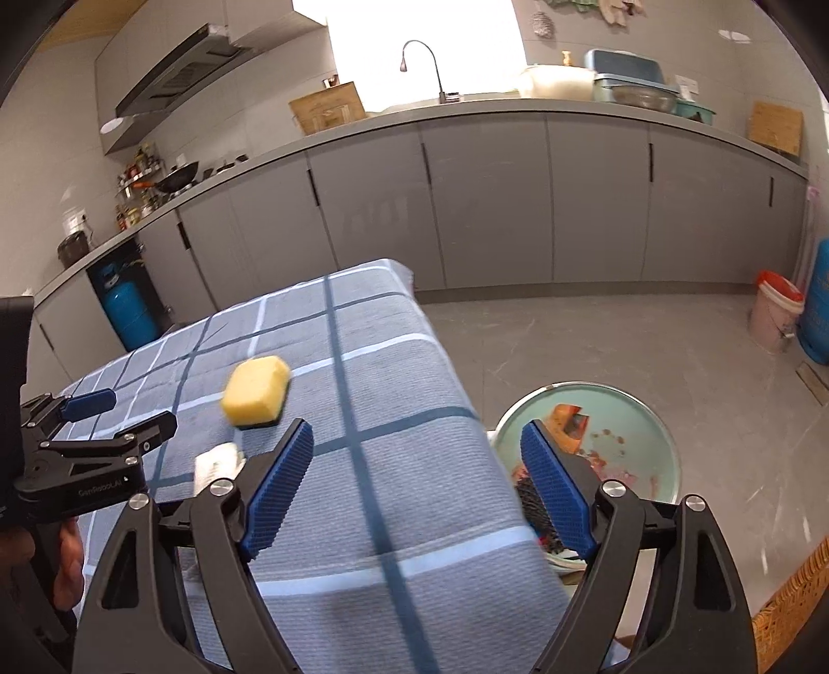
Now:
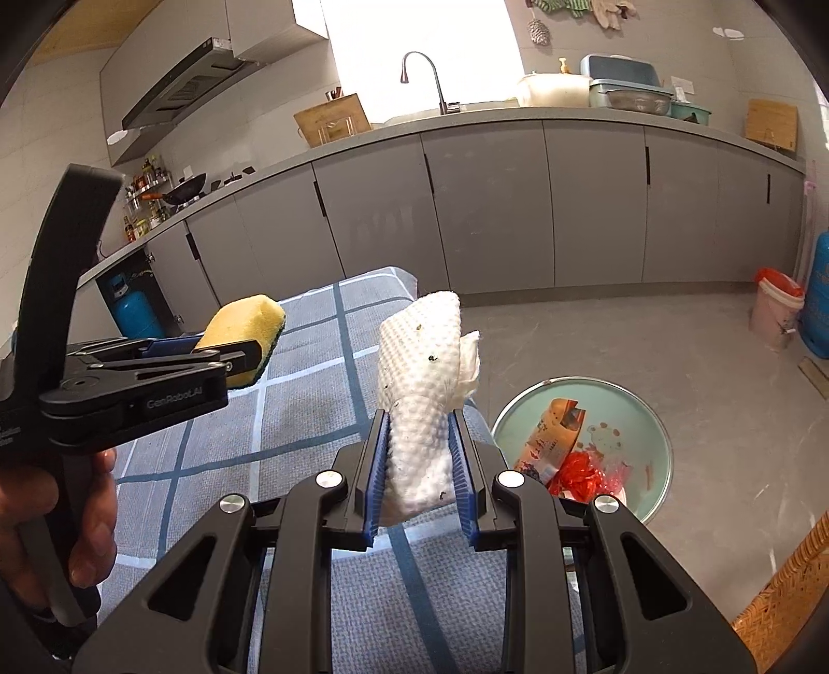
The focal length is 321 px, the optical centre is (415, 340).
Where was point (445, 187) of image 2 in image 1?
[443, 178]
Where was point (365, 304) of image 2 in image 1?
[356, 299]
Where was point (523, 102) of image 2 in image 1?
[525, 94]
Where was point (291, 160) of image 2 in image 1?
[285, 148]
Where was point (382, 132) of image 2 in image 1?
[378, 121]
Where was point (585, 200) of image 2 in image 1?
[586, 196]
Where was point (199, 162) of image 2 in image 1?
[193, 149]
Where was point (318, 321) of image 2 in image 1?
[305, 318]
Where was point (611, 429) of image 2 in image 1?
[615, 436]
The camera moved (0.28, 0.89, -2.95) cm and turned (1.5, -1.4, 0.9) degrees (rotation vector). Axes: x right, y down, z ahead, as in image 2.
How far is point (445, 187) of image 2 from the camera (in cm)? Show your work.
Match in image 1: (443, 178)
Lens distortion: too large to triangulate
Depth by eye ≈ 102.3 cm
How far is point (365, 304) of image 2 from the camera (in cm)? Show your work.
Match in image 1: (356, 299)
Lens distortion: small
With the camera's turn undone = (356, 299) rotated by (-1.5, 1.4, -0.9) degrees = (364, 309)
Parallax in y = 309 - 304 = 5 px, too small to triangulate
Depth by eye ≈ 43.2 cm
